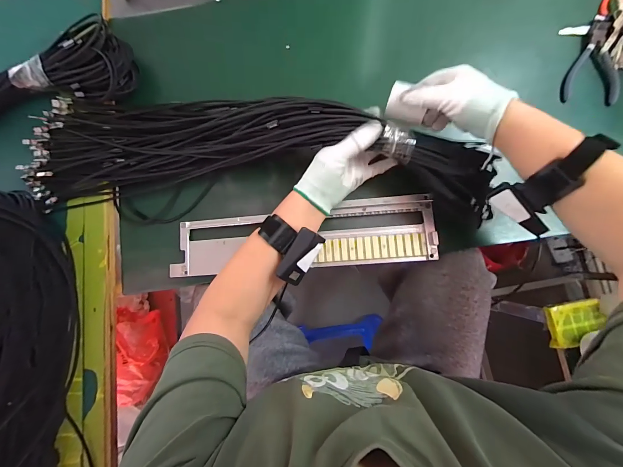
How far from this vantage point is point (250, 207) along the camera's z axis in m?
0.462

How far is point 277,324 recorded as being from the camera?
49.7 cm

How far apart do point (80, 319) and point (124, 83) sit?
39.1 centimetres

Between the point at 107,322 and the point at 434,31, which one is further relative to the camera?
the point at 434,31

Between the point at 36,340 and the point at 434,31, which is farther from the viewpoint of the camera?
the point at 434,31

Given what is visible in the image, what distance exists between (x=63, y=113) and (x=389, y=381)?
0.646 meters

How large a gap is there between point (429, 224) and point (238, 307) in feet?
0.992

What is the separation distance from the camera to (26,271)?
0.398 m

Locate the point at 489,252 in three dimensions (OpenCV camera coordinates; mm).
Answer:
(627, 67, 994)

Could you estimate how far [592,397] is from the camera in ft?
0.660

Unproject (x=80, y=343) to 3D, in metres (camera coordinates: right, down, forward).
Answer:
(-0.352, 0.168, 0.430)

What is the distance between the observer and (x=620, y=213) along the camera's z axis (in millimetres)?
252

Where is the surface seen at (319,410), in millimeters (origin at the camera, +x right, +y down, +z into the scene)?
(8, 167, 267)

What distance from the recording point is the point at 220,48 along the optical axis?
1.749ft

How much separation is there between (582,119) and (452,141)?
21.9cm

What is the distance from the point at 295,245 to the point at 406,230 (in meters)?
0.188

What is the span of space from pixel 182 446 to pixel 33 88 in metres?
0.609

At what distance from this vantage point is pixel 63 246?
454 mm

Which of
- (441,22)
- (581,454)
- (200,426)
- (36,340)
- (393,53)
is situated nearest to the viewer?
(581,454)

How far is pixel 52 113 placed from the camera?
474 mm

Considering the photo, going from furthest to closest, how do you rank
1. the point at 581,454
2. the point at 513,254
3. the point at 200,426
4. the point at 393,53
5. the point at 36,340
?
1. the point at 513,254
2. the point at 393,53
3. the point at 36,340
4. the point at 200,426
5. the point at 581,454

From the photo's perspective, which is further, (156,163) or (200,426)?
(156,163)

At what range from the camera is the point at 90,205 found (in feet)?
1.522
